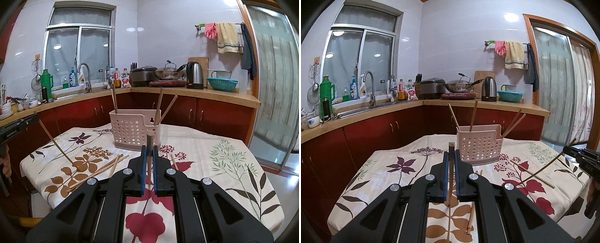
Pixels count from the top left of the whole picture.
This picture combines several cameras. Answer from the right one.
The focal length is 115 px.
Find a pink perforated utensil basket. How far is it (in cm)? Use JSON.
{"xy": [479, 145], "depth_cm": 41.0}
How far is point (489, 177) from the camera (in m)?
0.36
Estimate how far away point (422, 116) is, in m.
1.14
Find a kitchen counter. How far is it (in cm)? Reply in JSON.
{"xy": [386, 109], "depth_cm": 72.7}
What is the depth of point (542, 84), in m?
1.16
